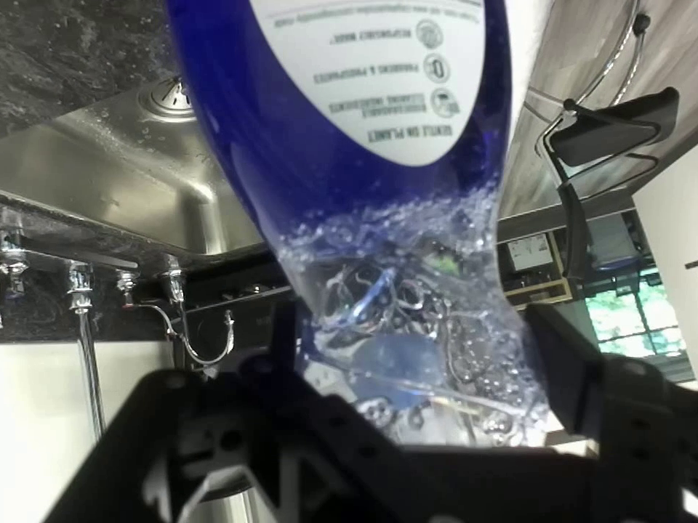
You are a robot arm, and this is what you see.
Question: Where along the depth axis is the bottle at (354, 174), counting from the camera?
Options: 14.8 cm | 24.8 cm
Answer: 14.8 cm

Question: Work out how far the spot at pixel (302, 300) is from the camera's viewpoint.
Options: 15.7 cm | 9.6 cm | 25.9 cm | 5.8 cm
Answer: 15.7 cm

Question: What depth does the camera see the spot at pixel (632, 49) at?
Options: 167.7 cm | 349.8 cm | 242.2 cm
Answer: 242.2 cm

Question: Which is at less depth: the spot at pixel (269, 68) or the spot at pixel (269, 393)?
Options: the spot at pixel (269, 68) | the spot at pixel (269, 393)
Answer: the spot at pixel (269, 393)

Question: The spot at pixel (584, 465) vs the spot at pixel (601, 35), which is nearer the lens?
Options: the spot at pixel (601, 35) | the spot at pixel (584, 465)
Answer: the spot at pixel (584, 465)

